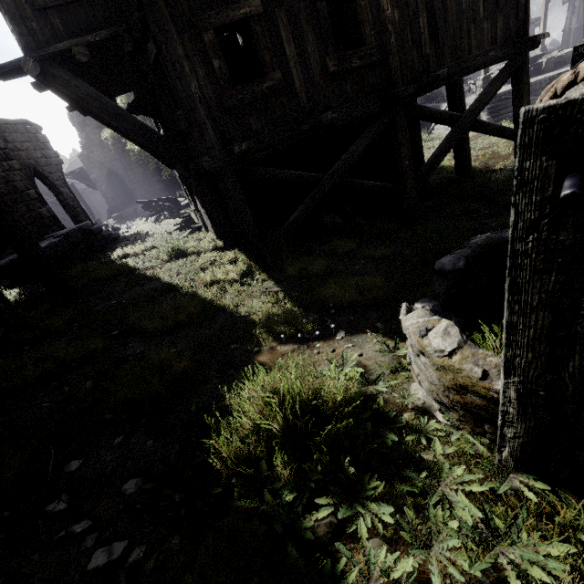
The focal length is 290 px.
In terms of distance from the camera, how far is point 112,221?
28875 mm

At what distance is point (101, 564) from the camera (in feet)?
5.07

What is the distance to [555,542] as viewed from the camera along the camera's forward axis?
1263 millimetres

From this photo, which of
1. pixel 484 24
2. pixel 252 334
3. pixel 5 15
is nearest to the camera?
pixel 252 334

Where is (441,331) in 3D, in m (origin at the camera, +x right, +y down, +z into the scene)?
(0.94, 0.25, 1.84)

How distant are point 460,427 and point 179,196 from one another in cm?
1984

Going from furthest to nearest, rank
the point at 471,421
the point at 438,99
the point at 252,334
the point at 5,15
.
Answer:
the point at 438,99, the point at 5,15, the point at 252,334, the point at 471,421

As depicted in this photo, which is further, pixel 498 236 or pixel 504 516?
pixel 498 236

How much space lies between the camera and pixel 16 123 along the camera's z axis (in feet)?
49.8

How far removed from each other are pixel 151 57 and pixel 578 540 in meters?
8.69

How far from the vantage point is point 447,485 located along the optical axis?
1602mm

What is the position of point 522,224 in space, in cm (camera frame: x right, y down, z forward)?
(74, -22, 94)

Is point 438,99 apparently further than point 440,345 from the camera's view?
Yes

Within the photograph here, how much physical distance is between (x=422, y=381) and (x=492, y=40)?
10.1 meters

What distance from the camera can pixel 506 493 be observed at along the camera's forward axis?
5.08ft

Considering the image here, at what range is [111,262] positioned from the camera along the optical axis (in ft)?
32.0

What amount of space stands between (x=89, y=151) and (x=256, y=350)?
3423 cm

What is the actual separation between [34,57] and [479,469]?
9527 mm

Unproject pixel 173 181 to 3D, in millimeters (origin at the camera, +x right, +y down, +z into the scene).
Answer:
(-12893, -12097, 31859)

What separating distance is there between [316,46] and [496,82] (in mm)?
5665

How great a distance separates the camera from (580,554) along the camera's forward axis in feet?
4.12

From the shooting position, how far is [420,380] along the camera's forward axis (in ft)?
7.31

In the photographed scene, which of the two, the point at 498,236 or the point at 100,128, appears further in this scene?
the point at 100,128
